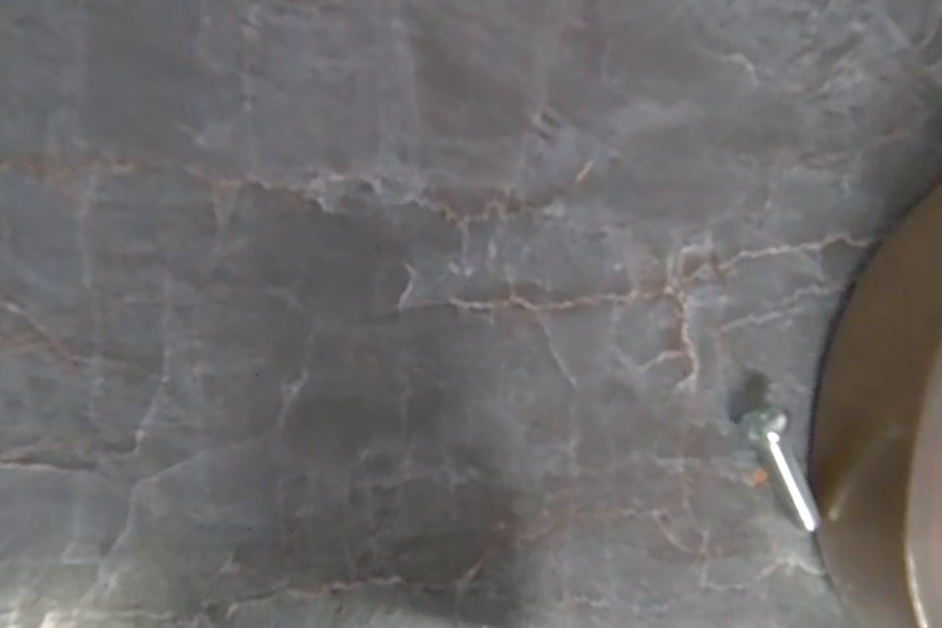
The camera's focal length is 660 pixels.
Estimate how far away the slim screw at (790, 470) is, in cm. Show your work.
Physical span ≈ 2.2 cm
Edges: (757, 409), (819, 521)
Apparent span = sqrt((819 - 757)^2 + (521 - 409)^2) = 128 px
Depth = focal length * physical span / apparent span = 660 * 2.2 / 128 = 11.3 cm
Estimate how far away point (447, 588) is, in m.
0.107
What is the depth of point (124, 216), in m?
0.091
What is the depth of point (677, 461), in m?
0.109
